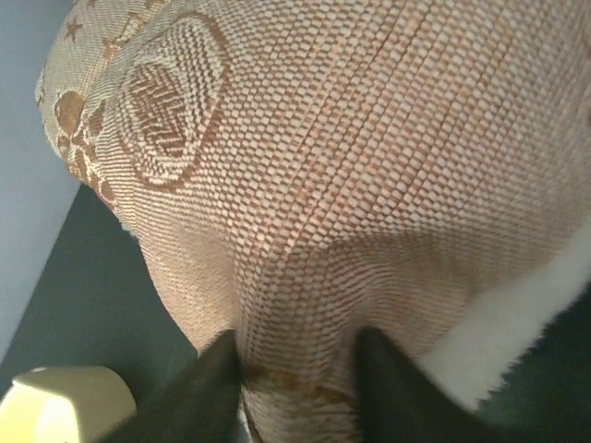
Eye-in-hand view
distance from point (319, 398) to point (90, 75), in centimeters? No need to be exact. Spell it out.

Nineteen centimetres.

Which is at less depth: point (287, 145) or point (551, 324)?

Point (287, 145).

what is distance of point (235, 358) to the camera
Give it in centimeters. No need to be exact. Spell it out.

Eight centimetres.

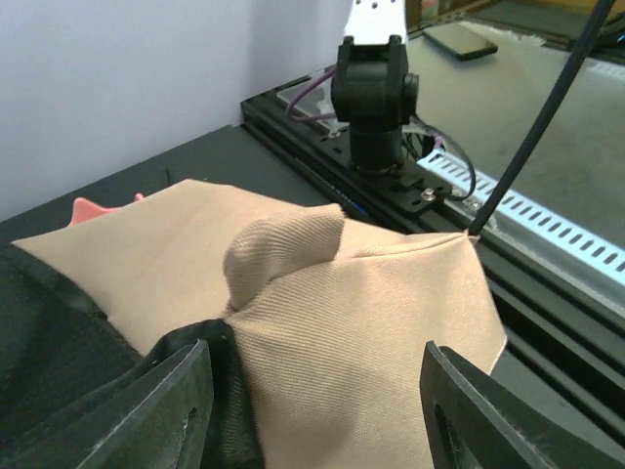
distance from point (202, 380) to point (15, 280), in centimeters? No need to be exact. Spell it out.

Twenty-seven centimetres.

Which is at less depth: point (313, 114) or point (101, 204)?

Point (101, 204).

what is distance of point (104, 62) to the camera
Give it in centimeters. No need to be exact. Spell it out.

Fifty-two centimetres.

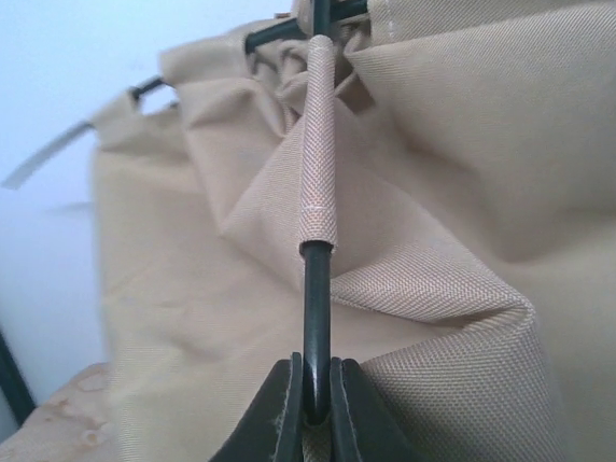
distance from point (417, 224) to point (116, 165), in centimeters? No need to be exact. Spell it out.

Twenty-two centimetres.

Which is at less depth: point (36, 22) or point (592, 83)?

Point (592, 83).

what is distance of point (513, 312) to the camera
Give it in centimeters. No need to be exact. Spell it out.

Ten centimetres.

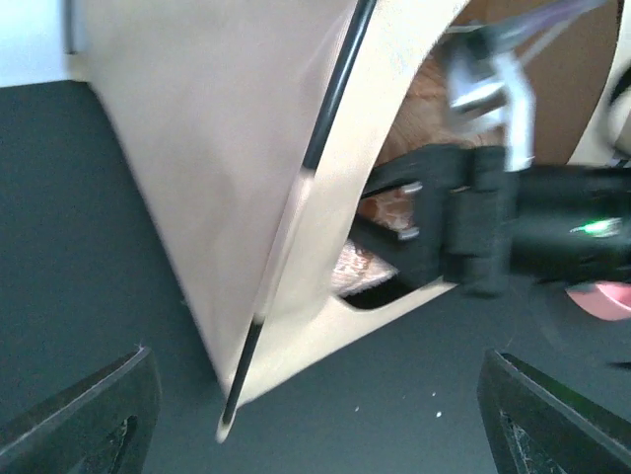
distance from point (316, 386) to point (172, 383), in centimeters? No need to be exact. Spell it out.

Twelve centimetres.

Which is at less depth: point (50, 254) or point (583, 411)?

Point (583, 411).

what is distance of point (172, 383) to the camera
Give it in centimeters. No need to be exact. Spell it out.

Thirty-one centimetres.

